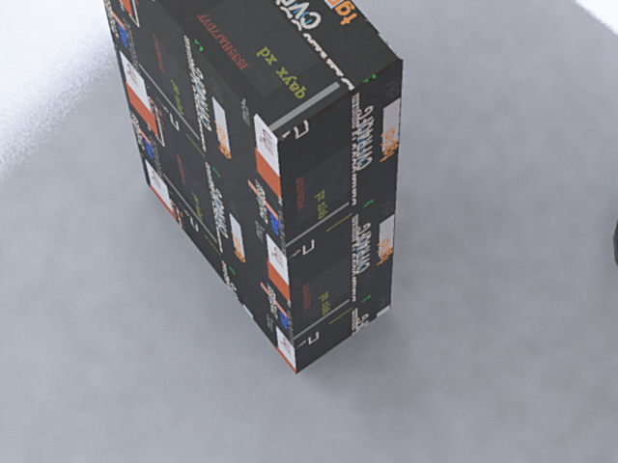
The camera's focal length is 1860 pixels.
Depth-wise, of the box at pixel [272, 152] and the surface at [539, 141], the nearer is the box at pixel [272, 152].
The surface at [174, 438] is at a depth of 589mm.
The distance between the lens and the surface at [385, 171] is 504mm.
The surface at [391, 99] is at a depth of 467mm.
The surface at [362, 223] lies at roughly 524mm from the camera.
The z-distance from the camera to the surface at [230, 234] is 555mm.
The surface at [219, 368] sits 598mm from the camera.
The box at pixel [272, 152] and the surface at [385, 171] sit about 60mm from each other.
